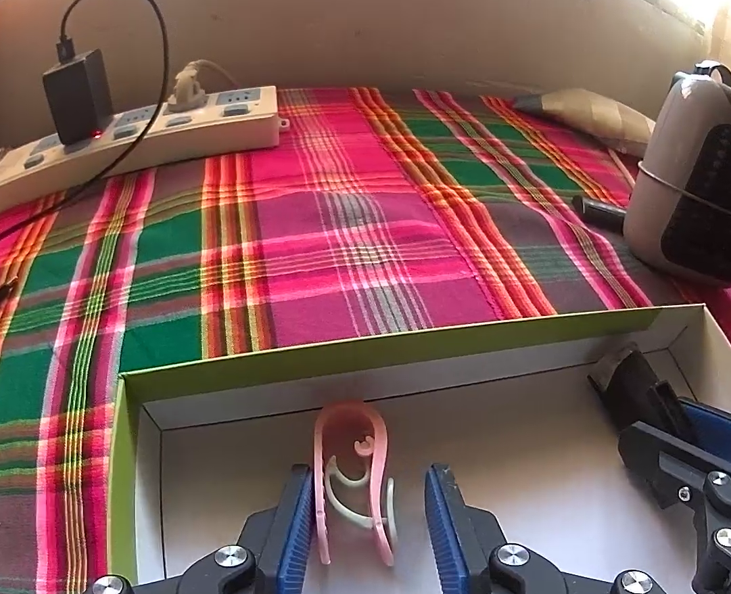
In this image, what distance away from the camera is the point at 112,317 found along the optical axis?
164 millimetres

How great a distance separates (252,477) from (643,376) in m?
0.15

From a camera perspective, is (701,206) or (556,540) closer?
(556,540)

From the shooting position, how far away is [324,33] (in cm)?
36.7

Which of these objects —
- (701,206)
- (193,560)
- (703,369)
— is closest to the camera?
(193,560)

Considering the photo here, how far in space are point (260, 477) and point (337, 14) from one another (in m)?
0.42

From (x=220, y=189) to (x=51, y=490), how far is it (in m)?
0.18

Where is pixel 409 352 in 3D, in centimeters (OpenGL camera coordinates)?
(1.4, -1.7, -12.8)

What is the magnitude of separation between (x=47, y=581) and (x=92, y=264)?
0.16 metres

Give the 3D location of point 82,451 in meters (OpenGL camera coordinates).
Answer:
(-0.105, -0.052, -0.120)

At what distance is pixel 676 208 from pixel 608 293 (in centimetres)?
6.9

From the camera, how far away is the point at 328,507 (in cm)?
11.4

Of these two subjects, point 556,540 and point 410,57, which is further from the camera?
point 410,57

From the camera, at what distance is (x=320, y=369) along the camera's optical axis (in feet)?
0.40

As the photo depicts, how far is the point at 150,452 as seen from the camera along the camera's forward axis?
0.378 ft

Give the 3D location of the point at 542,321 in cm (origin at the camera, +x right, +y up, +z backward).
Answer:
(6.0, -0.7, -13.2)

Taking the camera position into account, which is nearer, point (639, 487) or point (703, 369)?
point (639, 487)

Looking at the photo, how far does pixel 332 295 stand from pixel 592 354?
4.50 inches

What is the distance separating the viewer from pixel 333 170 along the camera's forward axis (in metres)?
0.26

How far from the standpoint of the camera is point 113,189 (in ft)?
0.80

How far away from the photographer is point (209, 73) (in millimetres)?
317

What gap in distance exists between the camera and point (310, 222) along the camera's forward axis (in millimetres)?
214

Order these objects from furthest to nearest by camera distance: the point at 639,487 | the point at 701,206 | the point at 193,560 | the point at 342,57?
the point at 342,57 > the point at 701,206 > the point at 639,487 > the point at 193,560
